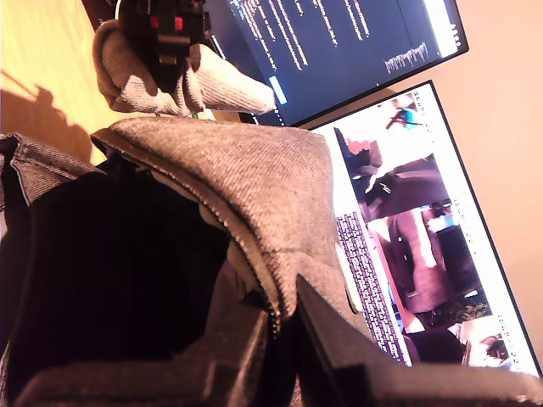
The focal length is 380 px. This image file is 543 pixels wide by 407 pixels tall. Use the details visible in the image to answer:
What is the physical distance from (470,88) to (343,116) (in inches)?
8.38

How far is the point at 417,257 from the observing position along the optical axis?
1.917 feet

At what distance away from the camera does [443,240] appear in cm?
57.5

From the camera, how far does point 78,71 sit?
0.538 metres

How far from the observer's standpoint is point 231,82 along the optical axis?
1.153ft

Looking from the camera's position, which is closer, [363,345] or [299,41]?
[363,345]

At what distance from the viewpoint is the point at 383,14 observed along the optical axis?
0.562 m

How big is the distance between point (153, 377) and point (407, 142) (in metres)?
0.599

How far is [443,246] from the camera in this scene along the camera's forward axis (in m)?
0.574

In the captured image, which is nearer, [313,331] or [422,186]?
[313,331]

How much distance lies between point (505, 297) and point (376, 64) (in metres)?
0.389

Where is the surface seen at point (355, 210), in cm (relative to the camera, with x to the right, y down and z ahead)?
(12.5, 0.8, 61.8)

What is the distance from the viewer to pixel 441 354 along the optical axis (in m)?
0.565

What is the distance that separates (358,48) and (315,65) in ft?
0.228

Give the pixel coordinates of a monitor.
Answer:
[340,41]

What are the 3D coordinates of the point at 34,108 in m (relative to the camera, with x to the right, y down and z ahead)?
(-0.289, -0.115, 0.458)

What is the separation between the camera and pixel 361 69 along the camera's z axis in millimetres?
601
